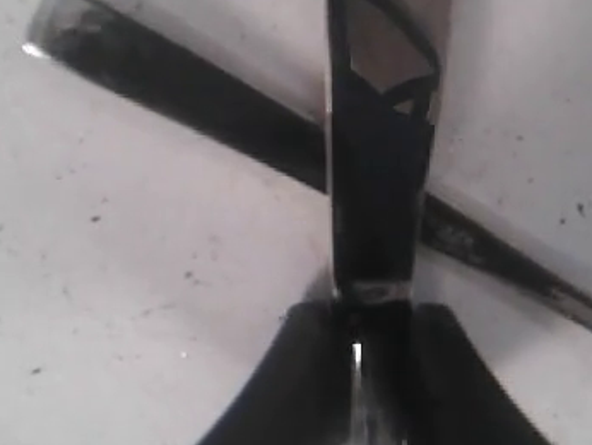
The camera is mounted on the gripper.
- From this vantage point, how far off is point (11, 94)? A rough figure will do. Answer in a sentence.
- The camera is 110 millimetres from point (11, 94).
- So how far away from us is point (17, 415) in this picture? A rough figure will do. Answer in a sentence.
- The camera is 127 millimetres from point (17, 415).
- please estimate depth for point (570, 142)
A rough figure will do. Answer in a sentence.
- Point (570, 142) sits about 116 millimetres away.
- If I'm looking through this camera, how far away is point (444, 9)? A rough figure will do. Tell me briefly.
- About 108 millimetres.
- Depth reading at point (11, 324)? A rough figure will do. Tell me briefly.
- Depth: 122 millimetres.
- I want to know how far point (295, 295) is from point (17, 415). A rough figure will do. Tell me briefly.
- ~43 millimetres
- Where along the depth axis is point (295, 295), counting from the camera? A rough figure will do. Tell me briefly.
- Estimated at 122 millimetres.
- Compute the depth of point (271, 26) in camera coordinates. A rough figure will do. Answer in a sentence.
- Its depth is about 108 millimetres.
